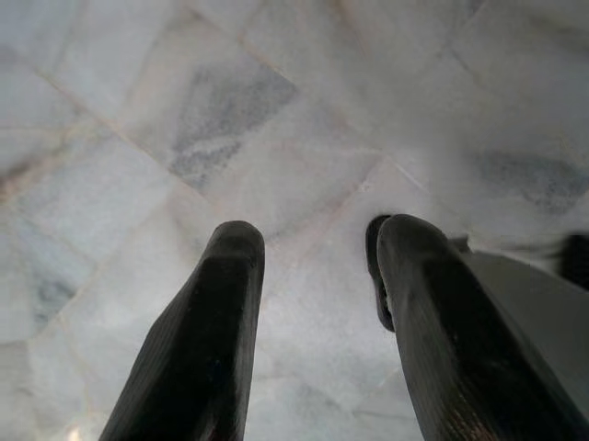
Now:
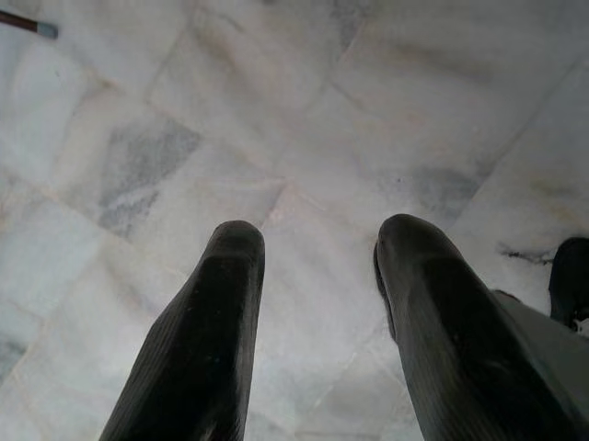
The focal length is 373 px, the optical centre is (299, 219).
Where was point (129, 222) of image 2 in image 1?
[203, 172]
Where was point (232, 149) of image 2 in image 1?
[329, 108]
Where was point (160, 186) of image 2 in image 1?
[244, 137]
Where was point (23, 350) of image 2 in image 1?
[72, 293]
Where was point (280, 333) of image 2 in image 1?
[353, 309]
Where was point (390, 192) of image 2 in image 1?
[495, 178]
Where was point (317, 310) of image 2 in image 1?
hidden
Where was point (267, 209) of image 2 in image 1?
[357, 180]
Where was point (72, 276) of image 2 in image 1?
[133, 222]
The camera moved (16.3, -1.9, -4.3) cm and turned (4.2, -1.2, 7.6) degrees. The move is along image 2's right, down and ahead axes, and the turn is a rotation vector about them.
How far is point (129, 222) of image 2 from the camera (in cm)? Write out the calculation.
Same point in image 1: (203, 172)
Lens distortion: small
Without the rotation = (203, 172) rotated by (-4.2, 1.2, -7.6) degrees = (208, 212)
Disparity in x = 208 - 129 = 79 px
Pixels from centre = 208 - 299 = -91 px
Depth = (focal length * move right - pixels from centre * move ahead) / disparity = (373 * 16.3 - (-91) * (-4.3)) / 79 = (6079.9 - 391.3) / 79 = 5688.6 / 79 = 72.0 cm
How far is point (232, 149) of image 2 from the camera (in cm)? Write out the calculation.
Same point in image 1: (329, 108)
Lens distortion: small
Without the rotation = (329, 108) rotated by (-4.2, 1.2, -7.6) degrees = (323, 134)
Disparity in x = 323 - 232 = 91 px
Pixels from centre = 323 - 299 = 24 px
Depth = (focal length * move right - pixels from centre * move ahead) / disparity = (373 * 16.3 - 24 * (-4.3)) / 91 = (6079.9 - (-103.2)) / 91 = 6183.1 / 91 = 67.9 cm
